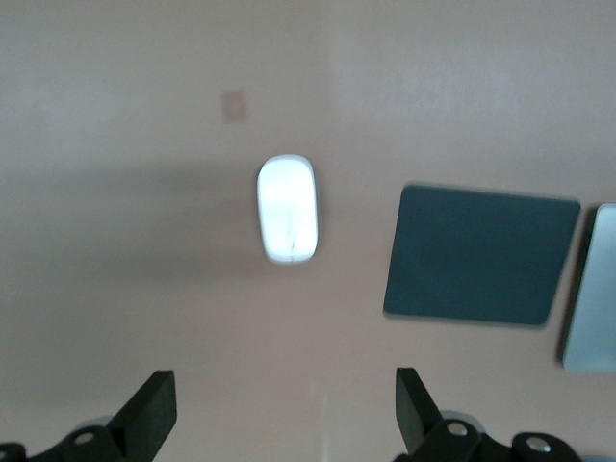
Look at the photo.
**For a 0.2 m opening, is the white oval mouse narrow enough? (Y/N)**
Y

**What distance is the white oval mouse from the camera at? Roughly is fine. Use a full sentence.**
The camera sees the white oval mouse at a depth of 0.39 m.

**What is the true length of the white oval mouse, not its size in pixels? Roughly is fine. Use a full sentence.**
Physically, the white oval mouse is about 0.12 m in length.

